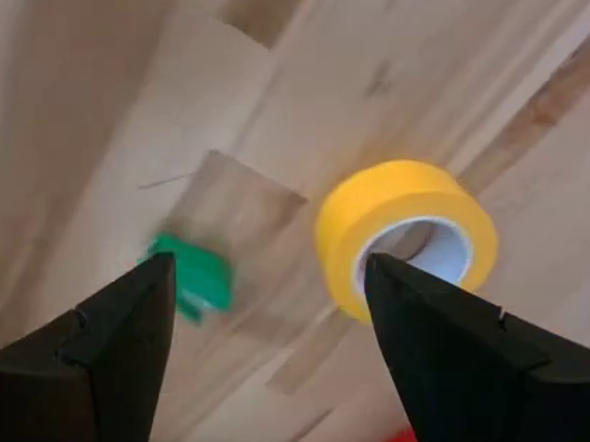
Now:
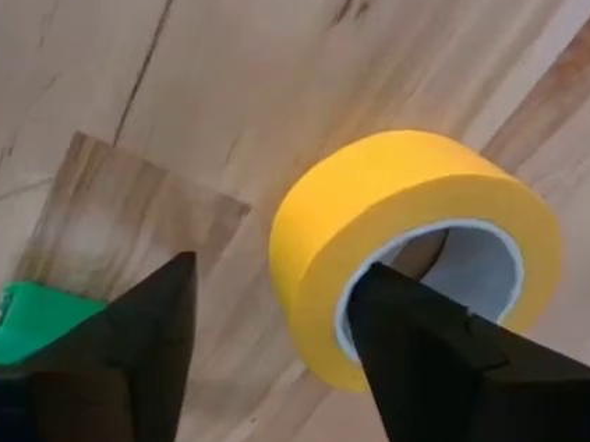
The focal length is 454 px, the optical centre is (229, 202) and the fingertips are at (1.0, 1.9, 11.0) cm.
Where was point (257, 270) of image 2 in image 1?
[306, 241]
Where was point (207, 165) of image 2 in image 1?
[285, 172]
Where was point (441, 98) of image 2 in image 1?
[432, 142]
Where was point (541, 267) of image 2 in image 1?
[483, 249]
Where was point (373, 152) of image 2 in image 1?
[385, 173]
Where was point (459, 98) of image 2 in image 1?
[444, 142]
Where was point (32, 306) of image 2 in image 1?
[171, 248]
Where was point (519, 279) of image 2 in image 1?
[469, 256]
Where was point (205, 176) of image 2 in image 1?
[283, 179]
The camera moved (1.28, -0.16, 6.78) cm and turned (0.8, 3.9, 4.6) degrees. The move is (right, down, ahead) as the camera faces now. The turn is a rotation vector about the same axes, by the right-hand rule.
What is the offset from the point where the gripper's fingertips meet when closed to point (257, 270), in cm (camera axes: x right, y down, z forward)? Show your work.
Match in image 1: (306, 241)
Lens distortion: small
With the camera's turn undone = (306, 241) rotated by (-0.8, -3.9, -4.6) degrees = (278, 242)
Disparity in y = 242 − 270 = -28 px
Pixels from centre = 242 − 202 = 40 px
Depth = (focal length × move down − pixels from centre × move ahead) / disparity = (454 × (-0.16) − 40 × 6.78) / (-28) = (-72.64 − 271.2) / (-28) = -343.84 / (-28) = 12.3 cm
Right of the camera = (x − centre x) × depth / focal length = (257 − 229) × 12.3 / 454 = 0.8 cm
Down from the camera = (y − centre y) × depth / focal length = (270 − 202) × 12.3 / 454 = 1.8 cm
From the fingertips = (right, down, depth) − fingertips = (0.8, 1.8, 12.3) − (1.0, 1.9, 11.0) = (-0.2, -0.1, 1.3) cm
If I closed now, would that point be between the fingertips? maybe
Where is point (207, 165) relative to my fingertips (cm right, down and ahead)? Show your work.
Match in image 1: (285, 172)
Lens distortion: small
With the camera's turn undone = (285, 172) rotated by (-0.8, -3.9, -4.6) degrees = (252, 175)
Disparity in x = 252 − 207 = 45 px
Pixels from centre = 252 − 229 = 23 px
Depth = (focal length × move right − pixels from centre × move ahead) / disparity = (454 × 1.28 − 23 × 6.78) / 45 = (581.12 − 155.94) / 45 = 425.18 / 45 = 9.4 cm
Right of the camera = (x − centre x) × depth / focal length = (207 − 229) × 9.4 / 454 = -0.5 cm
Down from the camera = (y − centre y) × depth / focal length = (165 − 202) × 9.4 / 454 = -0.8 cm
From the fingertips = (right, down, depth) − fingertips = (-0.5, -0.8, 9.4) − (1.0, 1.9, 11.0) = (-1.5, -2.7, -1.6) cm
If I closed now, would that point be between the fingertips? no
